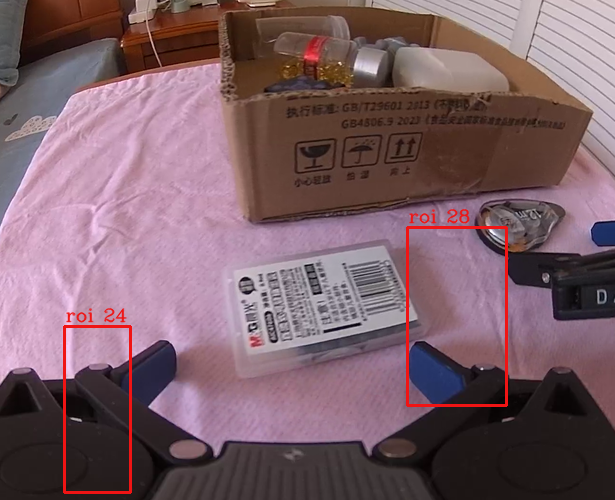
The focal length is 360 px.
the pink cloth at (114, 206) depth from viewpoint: 20.5 cm
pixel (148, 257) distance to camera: 18.2 cm
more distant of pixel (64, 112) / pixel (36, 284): pixel (64, 112)
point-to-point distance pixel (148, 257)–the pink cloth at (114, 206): 5.5 cm
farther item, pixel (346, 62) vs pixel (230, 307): pixel (346, 62)
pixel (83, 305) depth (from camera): 16.0 cm
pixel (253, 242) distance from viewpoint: 19.2 cm
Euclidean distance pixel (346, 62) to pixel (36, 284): 26.8 cm
